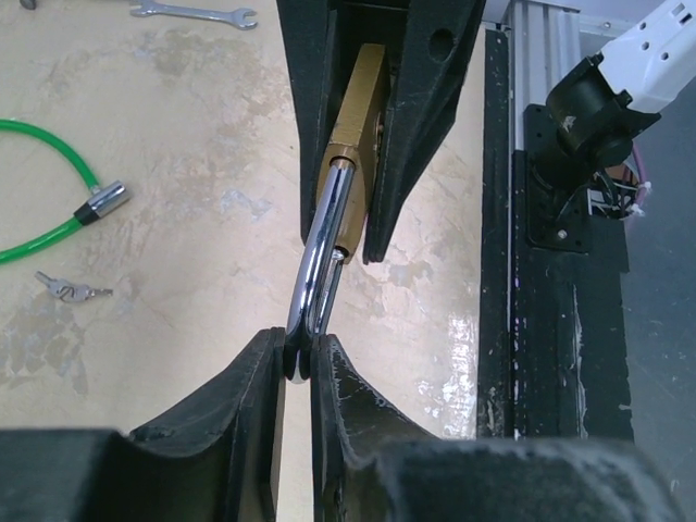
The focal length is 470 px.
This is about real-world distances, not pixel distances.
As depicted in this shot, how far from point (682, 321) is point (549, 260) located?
147 mm

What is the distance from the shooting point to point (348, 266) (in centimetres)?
49.7

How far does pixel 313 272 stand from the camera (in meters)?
0.128

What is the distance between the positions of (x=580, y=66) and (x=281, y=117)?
1.056 ft

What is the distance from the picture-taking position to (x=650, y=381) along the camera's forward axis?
47.6 cm

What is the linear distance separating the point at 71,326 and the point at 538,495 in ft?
1.634

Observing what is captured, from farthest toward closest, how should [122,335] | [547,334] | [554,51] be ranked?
[554,51] > [547,334] > [122,335]

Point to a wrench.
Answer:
[193, 13]

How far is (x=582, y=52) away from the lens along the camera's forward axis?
0.662m

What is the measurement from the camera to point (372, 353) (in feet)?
1.518

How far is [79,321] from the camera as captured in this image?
1.453ft

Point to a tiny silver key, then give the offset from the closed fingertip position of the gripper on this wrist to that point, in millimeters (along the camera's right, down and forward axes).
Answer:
(77, 291), offset (-254, 6, 303)

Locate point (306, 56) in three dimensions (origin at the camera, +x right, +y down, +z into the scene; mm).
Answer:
(-14, -70, 159)

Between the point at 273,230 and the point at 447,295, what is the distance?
0.647 feet

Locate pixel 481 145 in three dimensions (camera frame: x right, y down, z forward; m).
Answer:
(0.162, -0.142, 0.584)

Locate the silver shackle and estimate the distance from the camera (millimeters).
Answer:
(318, 261), 130 millimeters

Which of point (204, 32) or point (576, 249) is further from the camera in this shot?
point (204, 32)

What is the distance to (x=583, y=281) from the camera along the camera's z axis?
513 mm

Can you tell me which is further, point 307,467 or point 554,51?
point 554,51

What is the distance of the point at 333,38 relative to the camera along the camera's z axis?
156 mm
